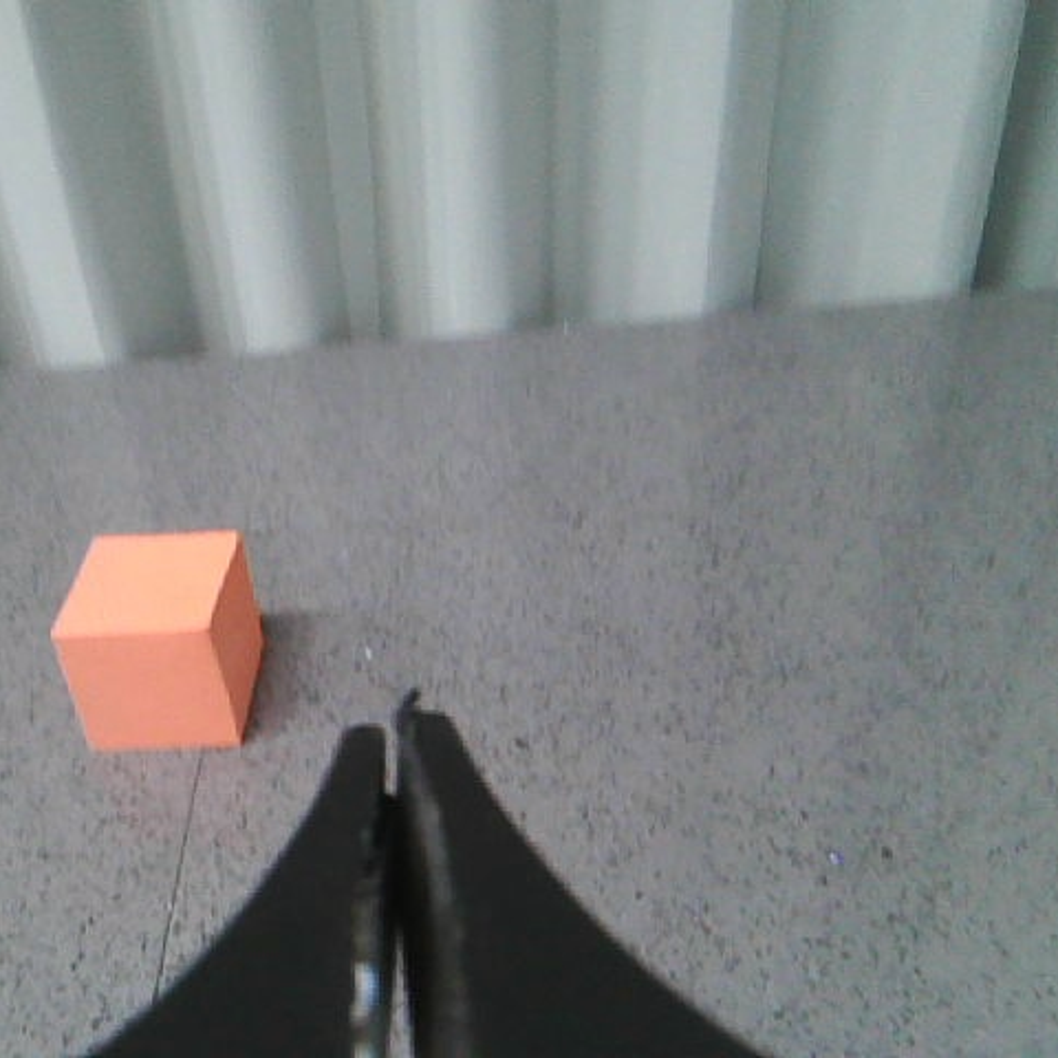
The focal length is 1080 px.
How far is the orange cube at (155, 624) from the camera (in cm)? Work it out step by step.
Physical span: about 8.3 cm
Opposite edges: (152, 536), (161, 745)
Apparent span = sqrt((161 - 152)^2 + (745 - 536)^2) = 209 px
Distance = focal length * physical span / apparent span = 1080 * 8.3 / 209 = 42.9 cm
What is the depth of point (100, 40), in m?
0.622
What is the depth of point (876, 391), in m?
0.610
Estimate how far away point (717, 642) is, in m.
0.454
